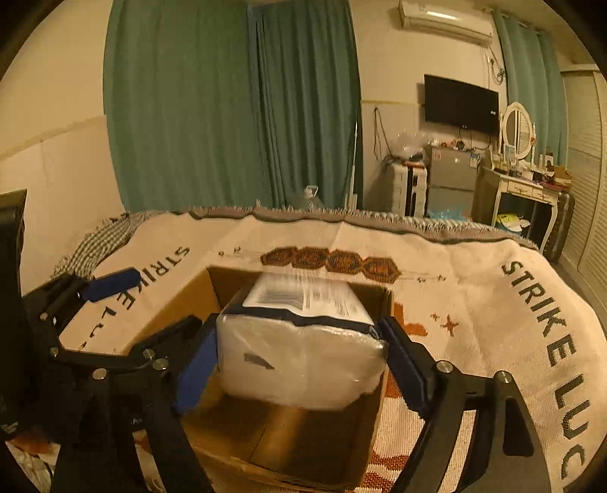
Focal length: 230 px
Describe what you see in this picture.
Your gripper is holding a white plastic-wrapped packet over an open cardboard box on a bed with a patterned cover, with green curtains, a TV and a dressing table in the room behind.
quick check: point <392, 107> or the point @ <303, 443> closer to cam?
It's the point @ <303, 443>.
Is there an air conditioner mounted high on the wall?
Yes, there is a white one near the ceiling.
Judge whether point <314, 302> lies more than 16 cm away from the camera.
No
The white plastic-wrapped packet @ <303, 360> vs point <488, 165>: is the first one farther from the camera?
No
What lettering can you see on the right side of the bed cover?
"STRIKE LUC", in dark capitals
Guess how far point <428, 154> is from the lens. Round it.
The depth is 141 cm.
